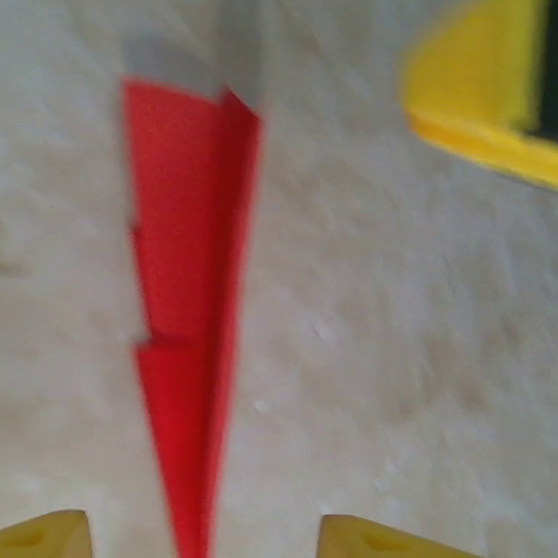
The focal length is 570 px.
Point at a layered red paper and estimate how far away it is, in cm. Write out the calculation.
Location: (191, 145)
Endpoints: (192, 96), (212, 536)
Span in pixels = sqrt((212 - 192)^2 + (536 - 96)^2) = 440 px
Actual span ≈ 17.3 cm
Depth = focal length * actual span / span in pixels = 570 * 17.3 / 440 = 22.4 cm
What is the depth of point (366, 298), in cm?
28.1
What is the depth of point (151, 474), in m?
0.197
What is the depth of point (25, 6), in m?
0.202
